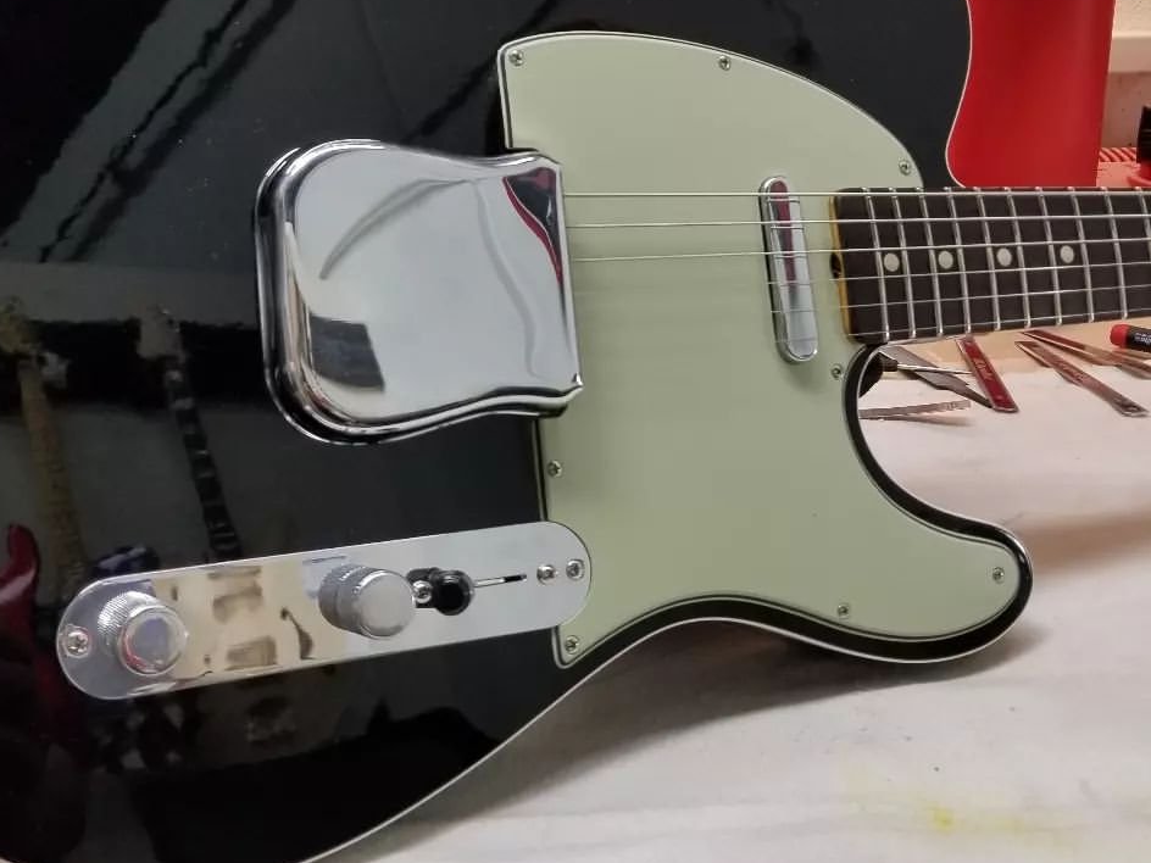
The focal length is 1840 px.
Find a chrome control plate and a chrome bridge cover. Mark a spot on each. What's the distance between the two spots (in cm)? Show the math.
Chrome control plate: pixel (294, 612), depth ≈ 56.5 cm
Chrome bridge cover: pixel (411, 288), depth ≈ 57.8 cm
Offset in the image plane ≈ 10.5 cm
Depth offset = 57.8 − 56.5 = 1.3 cm
Total distance = √(offset in the image plane² + depth offset²) = √(10.5² + 1.3²) = 10.6 cm
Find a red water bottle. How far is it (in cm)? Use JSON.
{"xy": [1035, 21], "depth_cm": 89.9}
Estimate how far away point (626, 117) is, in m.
0.622
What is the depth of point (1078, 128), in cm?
91.5
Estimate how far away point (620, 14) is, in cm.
62.6
